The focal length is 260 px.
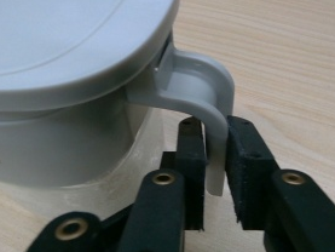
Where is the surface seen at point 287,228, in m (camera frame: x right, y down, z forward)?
(0.027, 0.023, 0.058)

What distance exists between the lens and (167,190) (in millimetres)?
66

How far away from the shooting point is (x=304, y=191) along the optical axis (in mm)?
62

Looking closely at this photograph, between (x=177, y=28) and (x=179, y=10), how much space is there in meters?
0.034

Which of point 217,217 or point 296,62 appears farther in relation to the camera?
point 296,62

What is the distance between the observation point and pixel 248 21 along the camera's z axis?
0.258 m

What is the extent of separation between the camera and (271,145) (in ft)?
0.565

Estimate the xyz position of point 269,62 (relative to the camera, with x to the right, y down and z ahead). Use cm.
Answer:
(8.9, -5.5, 22.1)

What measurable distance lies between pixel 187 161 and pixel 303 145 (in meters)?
0.128

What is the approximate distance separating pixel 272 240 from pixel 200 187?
0.024 meters

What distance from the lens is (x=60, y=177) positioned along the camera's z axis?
0.327 ft

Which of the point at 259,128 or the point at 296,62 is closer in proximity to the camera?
the point at 259,128

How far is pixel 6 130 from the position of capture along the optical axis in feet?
0.245

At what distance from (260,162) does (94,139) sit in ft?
0.161

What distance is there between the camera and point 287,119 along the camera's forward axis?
18.4 centimetres

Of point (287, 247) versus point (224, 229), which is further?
point (224, 229)

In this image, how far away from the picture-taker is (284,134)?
177 mm
